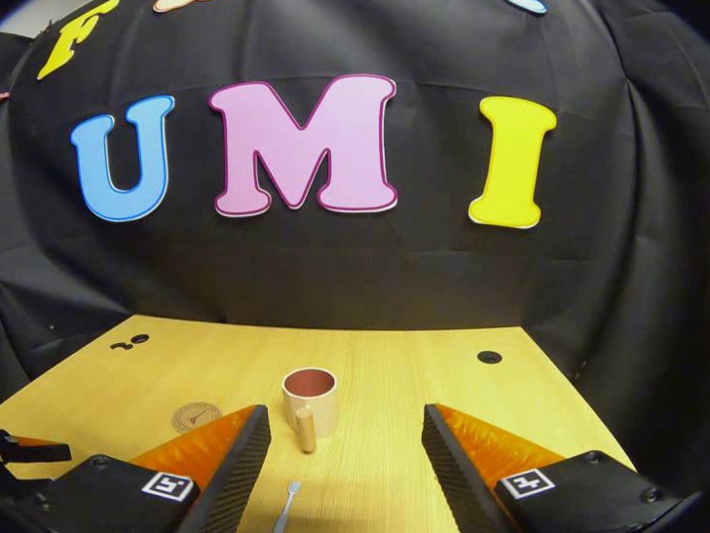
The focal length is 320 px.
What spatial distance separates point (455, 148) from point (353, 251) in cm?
31.2

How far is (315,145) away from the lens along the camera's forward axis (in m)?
0.541

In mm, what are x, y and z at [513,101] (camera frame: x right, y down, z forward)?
(325, -378, 491)

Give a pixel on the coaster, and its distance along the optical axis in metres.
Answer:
[197, 417], 0.405 metres

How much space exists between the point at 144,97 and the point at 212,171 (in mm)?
279

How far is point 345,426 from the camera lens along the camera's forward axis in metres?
0.405

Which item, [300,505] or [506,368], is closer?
[300,505]

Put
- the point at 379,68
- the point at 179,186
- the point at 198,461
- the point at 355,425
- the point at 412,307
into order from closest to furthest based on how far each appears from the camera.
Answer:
the point at 198,461 < the point at 355,425 < the point at 379,68 < the point at 179,186 < the point at 412,307

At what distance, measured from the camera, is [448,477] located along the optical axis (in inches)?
3.55

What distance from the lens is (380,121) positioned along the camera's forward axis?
0.524 m

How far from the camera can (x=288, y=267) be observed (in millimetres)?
654

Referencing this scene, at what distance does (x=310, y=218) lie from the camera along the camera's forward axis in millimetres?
602

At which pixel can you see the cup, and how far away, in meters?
(311, 403), 0.350 meters

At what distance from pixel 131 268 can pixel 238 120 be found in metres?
0.519

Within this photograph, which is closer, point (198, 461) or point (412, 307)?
point (198, 461)

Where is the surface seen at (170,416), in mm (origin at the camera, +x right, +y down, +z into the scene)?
(-304, 283, 397)

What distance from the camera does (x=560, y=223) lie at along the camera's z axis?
0.580 m

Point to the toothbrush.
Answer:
(279, 526)

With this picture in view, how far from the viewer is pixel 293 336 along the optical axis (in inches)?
27.74

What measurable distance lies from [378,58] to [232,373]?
75.2cm
